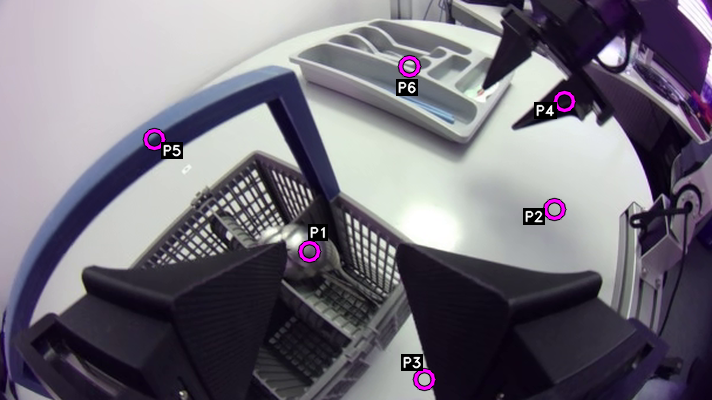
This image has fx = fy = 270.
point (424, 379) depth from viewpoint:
19 centimetres.
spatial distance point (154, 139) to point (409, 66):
48 centimetres.
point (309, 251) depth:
15 centimetres.
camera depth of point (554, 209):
27 centimetres.
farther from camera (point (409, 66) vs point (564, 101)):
Point (409, 66).
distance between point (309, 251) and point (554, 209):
31 centimetres.
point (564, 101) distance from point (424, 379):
27 centimetres.
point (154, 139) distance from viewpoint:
6 centimetres.
